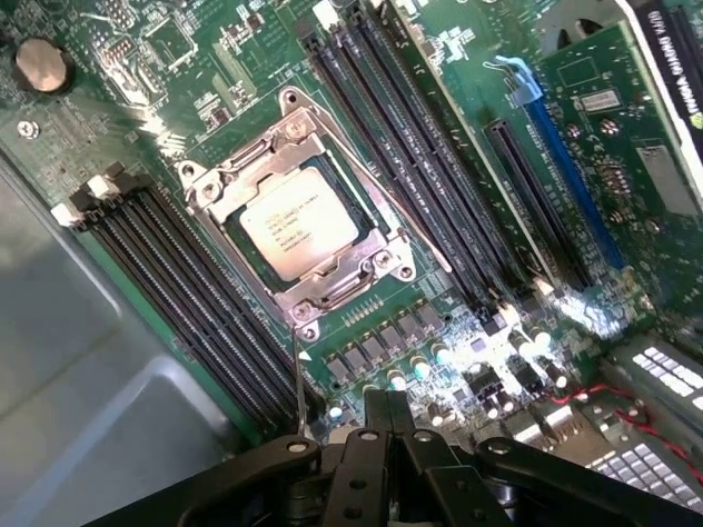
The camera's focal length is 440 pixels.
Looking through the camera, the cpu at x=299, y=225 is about 20cm away.
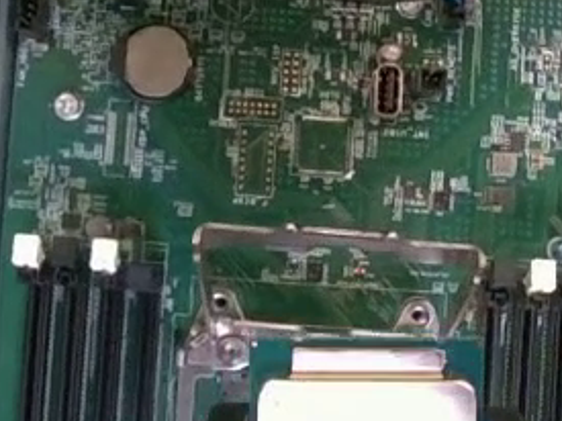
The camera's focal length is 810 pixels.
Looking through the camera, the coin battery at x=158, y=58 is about 22cm away.
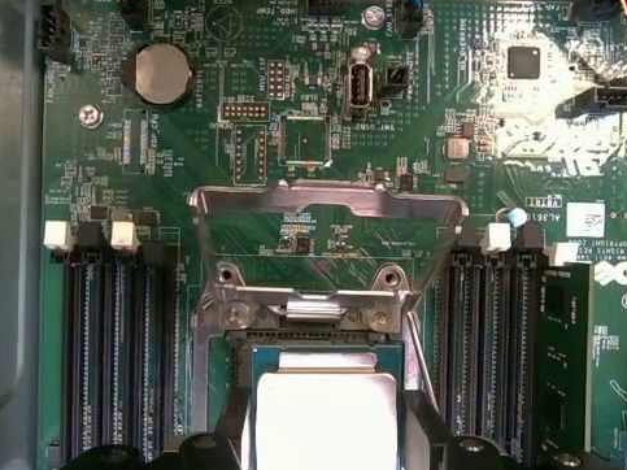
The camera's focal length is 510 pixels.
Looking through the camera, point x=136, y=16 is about 16cm away.
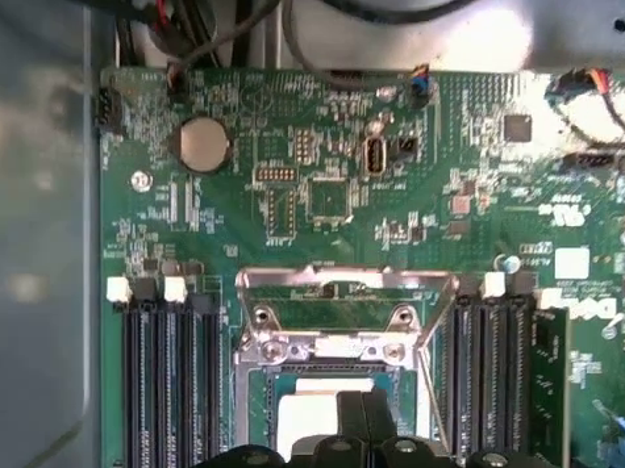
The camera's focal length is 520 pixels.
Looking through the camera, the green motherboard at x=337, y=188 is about 20cm away.
